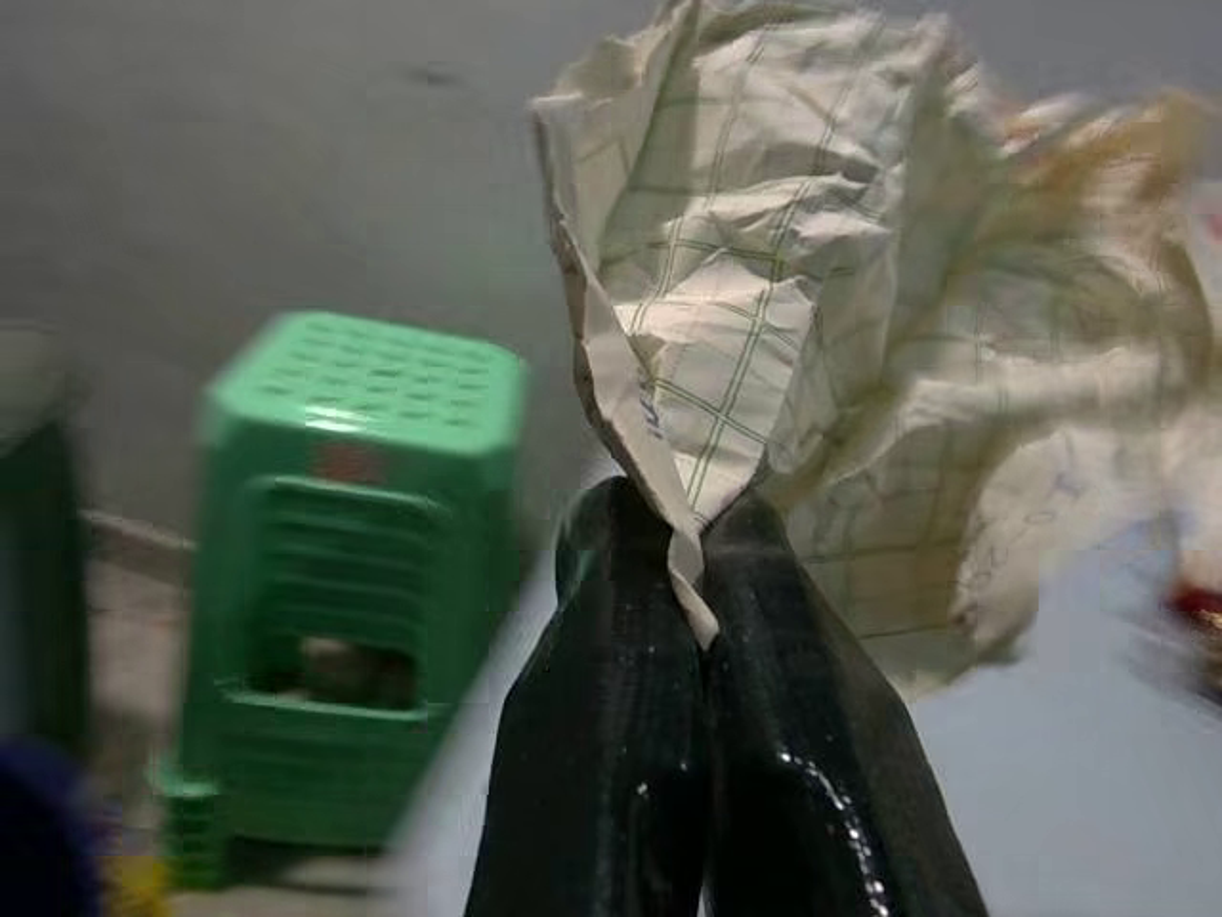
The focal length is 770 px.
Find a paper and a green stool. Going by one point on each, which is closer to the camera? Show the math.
Paper: at (884, 295), depth ≈ 12.2 cm
Green stool: at (363, 438), depth ≈ 70.5 cm
Compare the depths: 12.2 < 70.5
Answer: paper
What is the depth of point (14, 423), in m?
0.749
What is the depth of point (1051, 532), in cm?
12.0
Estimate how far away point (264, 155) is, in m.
0.880
